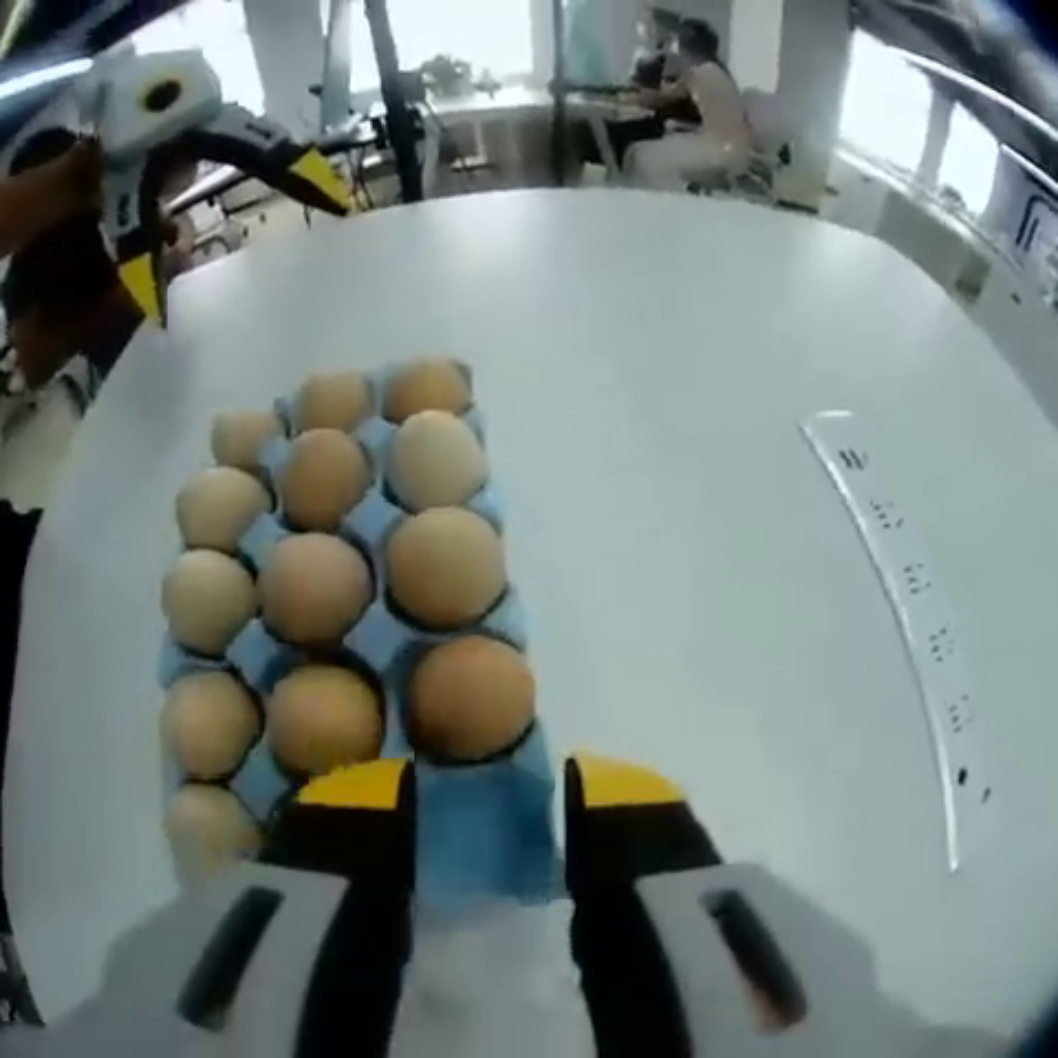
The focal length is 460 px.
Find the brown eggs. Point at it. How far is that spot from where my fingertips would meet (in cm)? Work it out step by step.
Where the fingertips would meet: at (529, 732), depth: about 12.8 cm
Brown eggs: at (441, 563), depth: about 14.1 cm
Ahead = object depth - fingertip depth = 14.1 - 12.8 = 1.3 cm
Right of the fingertips: about -2.6 cm
Down from the fingertips: about -4.9 cm
Straight-line distance = sqrt(ahead^2 + right^2 + down^2) = sqrt(1.3^2 + (-2.6)^2 + (-4.9)^2) = 5.7 cm
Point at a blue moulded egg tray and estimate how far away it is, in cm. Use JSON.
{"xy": [490, 849], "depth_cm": 11.9}
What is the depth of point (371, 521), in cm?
16.7
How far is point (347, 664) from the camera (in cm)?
14.3
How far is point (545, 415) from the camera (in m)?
0.24
